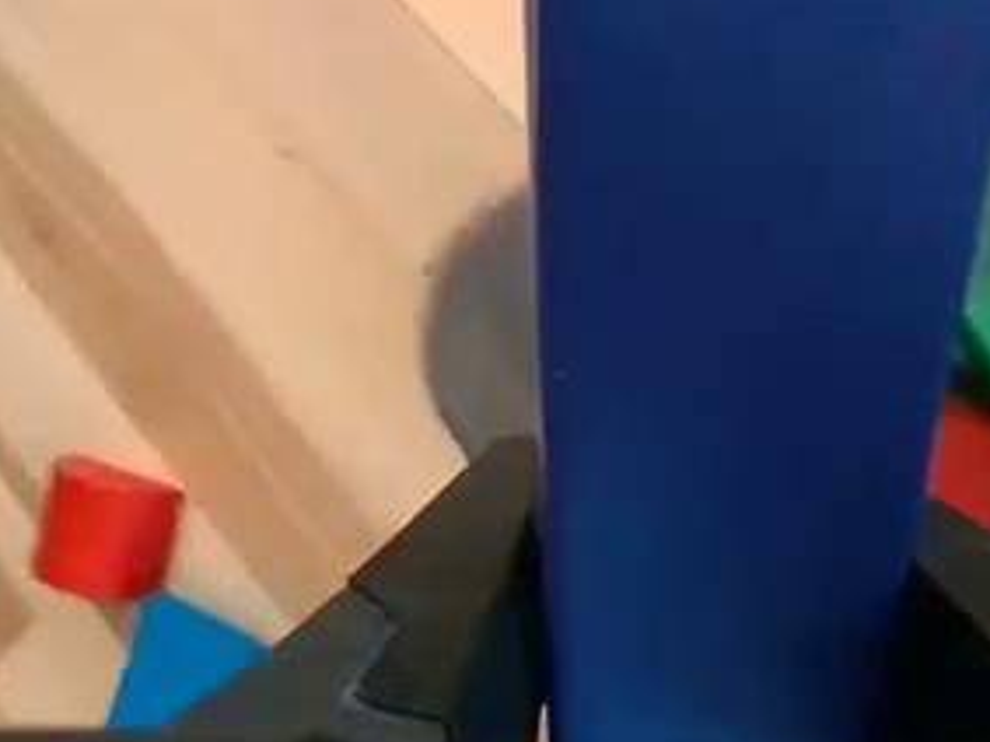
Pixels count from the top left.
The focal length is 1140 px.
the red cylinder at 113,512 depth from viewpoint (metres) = 0.290
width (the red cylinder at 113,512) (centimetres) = 3.2
